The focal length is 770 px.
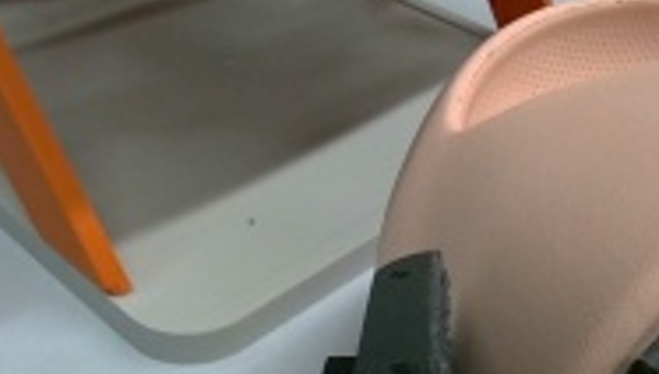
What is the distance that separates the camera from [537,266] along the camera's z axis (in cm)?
8.6

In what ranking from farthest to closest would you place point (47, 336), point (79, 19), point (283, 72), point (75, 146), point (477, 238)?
point (79, 19) → point (283, 72) → point (75, 146) → point (47, 336) → point (477, 238)

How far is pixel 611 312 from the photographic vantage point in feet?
0.238

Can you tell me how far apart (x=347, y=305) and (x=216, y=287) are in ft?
0.129

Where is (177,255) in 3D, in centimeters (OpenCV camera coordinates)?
(-4.5, 2.1, 23.9)

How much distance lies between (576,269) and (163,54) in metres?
0.293

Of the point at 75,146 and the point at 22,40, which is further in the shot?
the point at 22,40

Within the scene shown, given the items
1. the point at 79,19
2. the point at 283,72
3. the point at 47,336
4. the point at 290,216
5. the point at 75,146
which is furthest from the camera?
the point at 79,19

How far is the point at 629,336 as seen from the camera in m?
0.071

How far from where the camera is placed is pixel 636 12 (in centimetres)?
16.4

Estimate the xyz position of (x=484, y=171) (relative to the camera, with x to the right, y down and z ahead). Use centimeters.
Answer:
(2.4, -0.2, 11.6)

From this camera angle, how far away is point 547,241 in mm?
87

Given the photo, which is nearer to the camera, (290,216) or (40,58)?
(290,216)

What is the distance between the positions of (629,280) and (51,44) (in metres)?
0.322

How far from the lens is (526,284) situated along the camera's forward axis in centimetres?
8.6

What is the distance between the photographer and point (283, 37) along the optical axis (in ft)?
1.208

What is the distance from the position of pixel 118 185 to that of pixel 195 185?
2.5 cm

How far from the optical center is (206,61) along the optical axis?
1.132 feet

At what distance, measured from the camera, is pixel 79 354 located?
220 mm

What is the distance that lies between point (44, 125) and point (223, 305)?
0.067 m

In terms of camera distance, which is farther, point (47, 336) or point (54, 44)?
point (54, 44)

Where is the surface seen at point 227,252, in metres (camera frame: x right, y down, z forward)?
(-0.031, 0.021, 0.242)
